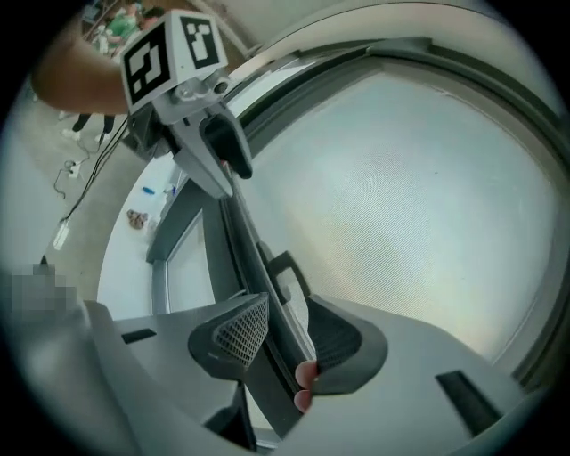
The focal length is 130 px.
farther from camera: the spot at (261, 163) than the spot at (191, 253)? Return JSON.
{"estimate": false}

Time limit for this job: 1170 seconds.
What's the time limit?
The time limit is 1170 seconds.

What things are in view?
Two grippers, a cube with black and white markers, a dark-framed pale panel, fingertips, cables and people in the background.

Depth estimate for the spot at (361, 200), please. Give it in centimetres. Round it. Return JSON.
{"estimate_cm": 22}

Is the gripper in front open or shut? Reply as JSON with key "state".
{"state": "open"}

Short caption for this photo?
Grippers working at a framed panel

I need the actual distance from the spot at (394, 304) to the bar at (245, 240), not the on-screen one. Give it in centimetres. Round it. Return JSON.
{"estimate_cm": 27}

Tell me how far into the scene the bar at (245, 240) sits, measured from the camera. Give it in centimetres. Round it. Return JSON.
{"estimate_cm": 25}

